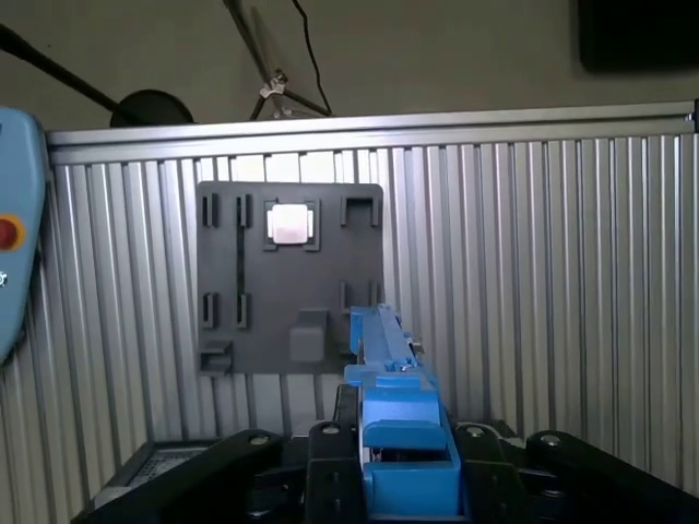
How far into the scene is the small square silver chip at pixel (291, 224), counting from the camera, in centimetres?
about 46.9 cm
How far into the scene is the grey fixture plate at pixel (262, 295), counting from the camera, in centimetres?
about 48.2 cm
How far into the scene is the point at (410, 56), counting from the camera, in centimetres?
about 129.0 cm
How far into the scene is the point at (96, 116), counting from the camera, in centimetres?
about 126.4 cm
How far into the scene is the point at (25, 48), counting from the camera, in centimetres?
about 72.3 cm
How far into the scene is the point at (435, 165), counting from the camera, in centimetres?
about 49.7 cm
